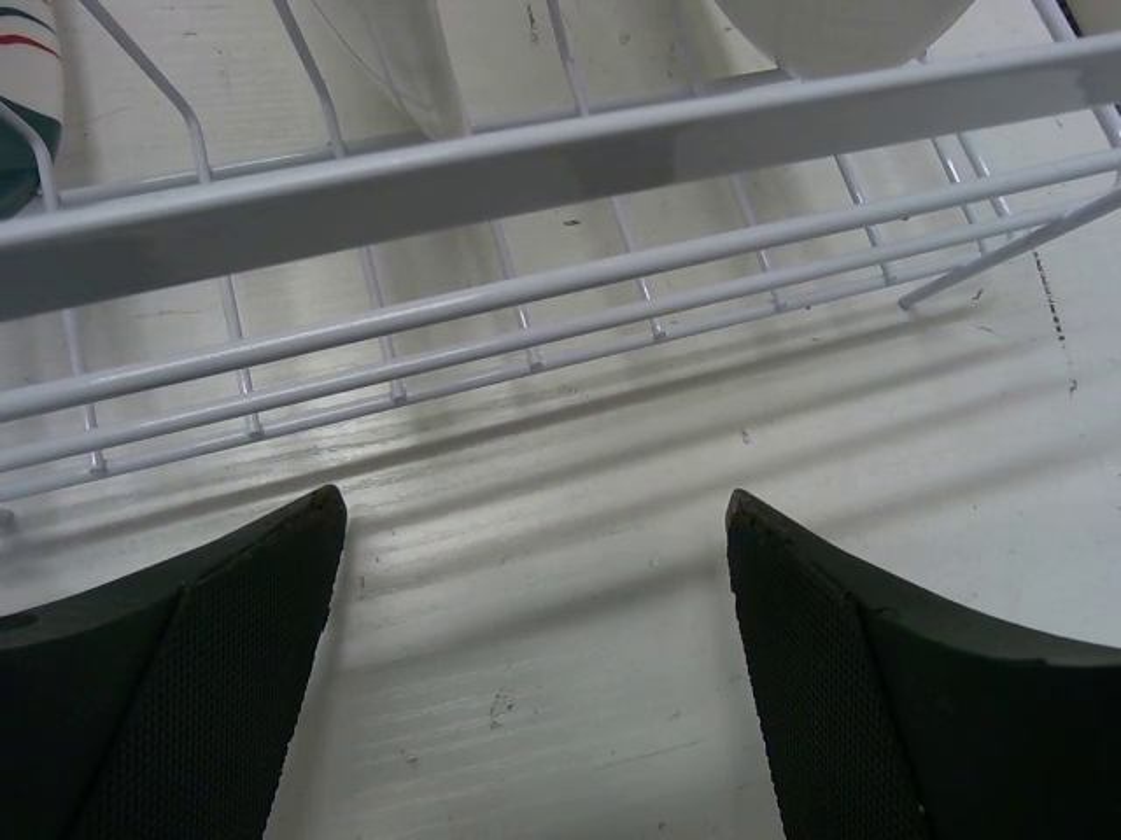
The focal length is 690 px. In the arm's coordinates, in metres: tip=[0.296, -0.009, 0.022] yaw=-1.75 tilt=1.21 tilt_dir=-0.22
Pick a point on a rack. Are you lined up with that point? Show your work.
Rack: pixel (95, 244)
Where the gripper would land if it went straight down: (527, 518)
Error right in the image ≈ -0.049 m
Error up in the image ≈ 0.006 m
Image right, in the arm's axes = (cos(yaw), sin(yaw)) = (cos(-1.75), sin(-1.75)) = (-0.178, -0.984)
Image up, in the arm's axes = (-sin(yaw), cos(yaw)) = (0.984, -0.178)
Move = error right × image right + error up × image up = -0.049 × (-0.178, -0.984) + 0.006 × (0.984, -0.178) = (0.015, 0.047) m
Goal = tip + move = (0.296, -0.009) + (0.015, 0.047) = (0.311, 0.038) m
Distance to move = √(0.015² + 0.047²) = 0.049 m
Lined up (within 0.02 m)? 0.049 ≥ 0.02, so no
